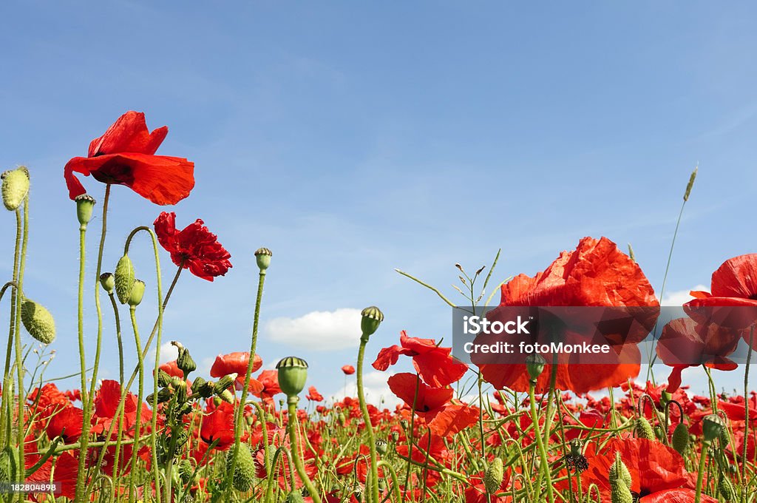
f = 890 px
Q1. If I'm looking through this camera, how far away is the green seed pod at (x=124, y=278)? Report lengths in meters.
A1. approximately 0.389 metres

Q2. Along whichever side is longest, how long is the green seed pod at (x=124, y=278)? Report lengths in meters.
A2. approximately 0.021 metres

Q3. How wide is the green seed pod at (x=124, y=278) where the fingers would close on it? Report lengths in meters.
A3. approximately 0.008 metres

Q4. Compute the depth of the red poppy flower at (x=582, y=288) in camera coordinates. Report lengths in meters.
A4. approximately 0.330 metres

Q5. For my lab report, what is the width of the red poppy flower at (x=582, y=288)? Report lengths in meters.
A5. approximately 0.067 metres

